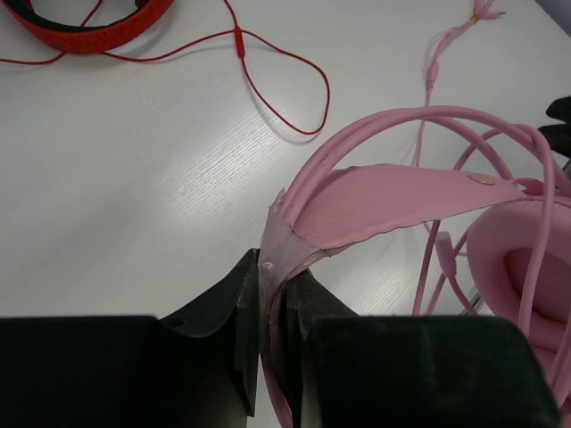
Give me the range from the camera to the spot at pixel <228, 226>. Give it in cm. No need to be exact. The camera is 39 centimetres from the spot at pixel <228, 226>.
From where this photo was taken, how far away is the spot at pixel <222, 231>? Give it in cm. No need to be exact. 39 centimetres from the camera.
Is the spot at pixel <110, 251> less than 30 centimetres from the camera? no
